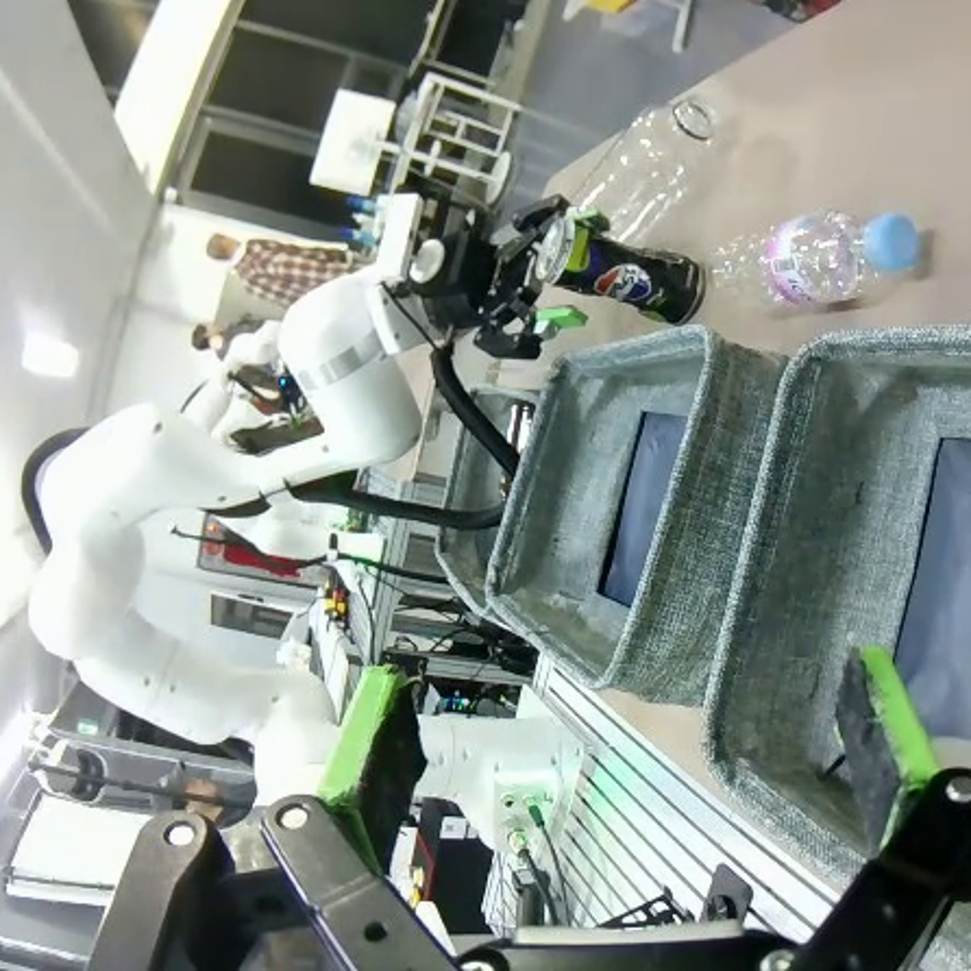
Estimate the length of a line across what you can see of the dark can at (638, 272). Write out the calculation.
True size ≈ 14.2 cm
Opposite edges: (544, 236), (702, 297)
Apparent size = sqrt((702 - 544)^2 + (297 - 236)^2) = 169 px
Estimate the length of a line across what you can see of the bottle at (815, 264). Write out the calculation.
True size ≈ 5.3 cm
Opposite edges: (808, 217), (822, 303)
Apparent size = sqrt((822 - 808)^2 + (303 - 217)^2) = 87 px
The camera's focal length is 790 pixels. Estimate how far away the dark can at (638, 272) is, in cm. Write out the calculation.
Distance from the camera = focal length * true size / apparent size = 790 * 14.2 / 169 = 66.4 cm
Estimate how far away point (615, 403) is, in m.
0.685
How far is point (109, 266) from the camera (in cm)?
436.5
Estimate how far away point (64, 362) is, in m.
3.847
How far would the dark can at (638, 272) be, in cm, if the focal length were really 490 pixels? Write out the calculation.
Distance from the camera = focal length * true size / apparent size = 490 * 14.2 / 169 = 41.2 cm
